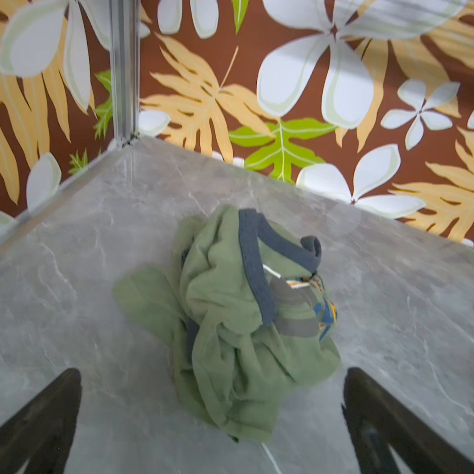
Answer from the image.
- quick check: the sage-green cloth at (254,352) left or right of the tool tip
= right
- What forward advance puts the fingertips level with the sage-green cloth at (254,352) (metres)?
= 0.075
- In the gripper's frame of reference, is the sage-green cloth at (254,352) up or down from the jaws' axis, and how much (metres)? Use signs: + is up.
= -0.071
